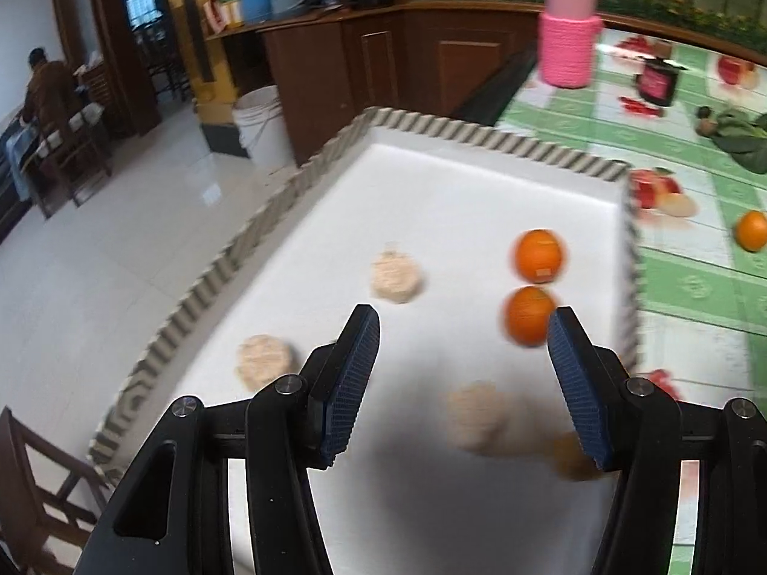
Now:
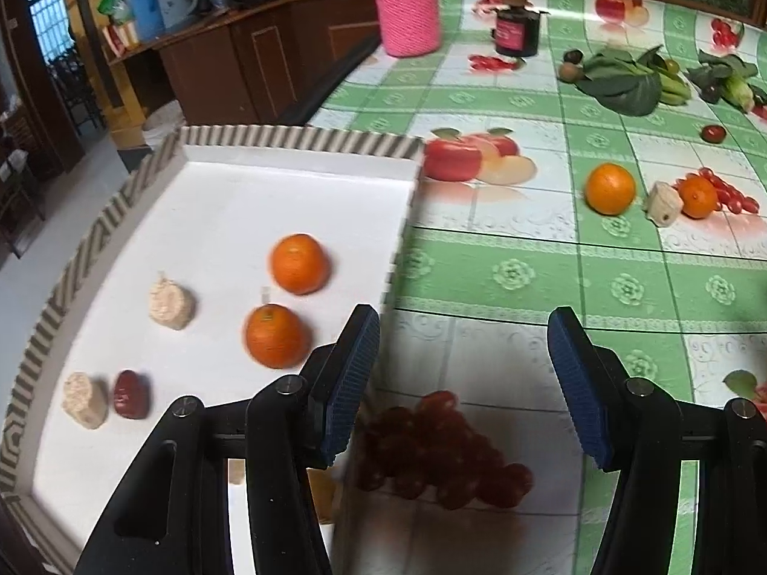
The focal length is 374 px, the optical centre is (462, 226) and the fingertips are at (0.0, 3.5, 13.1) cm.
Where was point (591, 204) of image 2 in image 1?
[740, 241]
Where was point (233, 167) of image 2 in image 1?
[427, 157]
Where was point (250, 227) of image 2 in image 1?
[467, 217]
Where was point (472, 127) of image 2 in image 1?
[641, 163]
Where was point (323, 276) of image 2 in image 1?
[561, 269]
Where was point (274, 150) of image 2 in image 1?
[483, 150]
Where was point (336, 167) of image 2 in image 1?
[544, 177]
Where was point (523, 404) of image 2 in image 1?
[716, 382]
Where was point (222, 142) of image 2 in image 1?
[426, 133]
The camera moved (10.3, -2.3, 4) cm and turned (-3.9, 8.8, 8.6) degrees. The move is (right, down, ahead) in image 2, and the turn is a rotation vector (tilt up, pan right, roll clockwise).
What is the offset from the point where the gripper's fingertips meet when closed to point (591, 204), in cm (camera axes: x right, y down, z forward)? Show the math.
Same point in image 1: (740, 241)
Lens distortion: too large to triangulate
Depth by eye ≈ 23.8 cm
Right of the camera ≈ 8.6 cm
Down from the camera ≈ -1.5 cm
From the fingertips = (right, down, depth) − fingertips = (8.6, -1.5, 23.8) − (0.0, 3.5, 13.1) = (8.6, -5.0, 10.7) cm
Is that point where the fingertips would close? no
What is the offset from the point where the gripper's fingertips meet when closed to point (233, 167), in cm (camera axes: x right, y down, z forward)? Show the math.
Same point in image 1: (427, 157)
Lens distortion: too large to triangulate
Depth by eye ≈ 26.0 cm
Right of the camera ≈ -18.6 cm
Down from the camera ≈ -4.8 cm
From the fingertips = (right, down, depth) − fingertips = (-18.6, -4.8, 26.0) − (0.0, 3.5, 13.1) = (-18.6, -8.3, 12.9) cm
Is that point where the fingertips would close? no
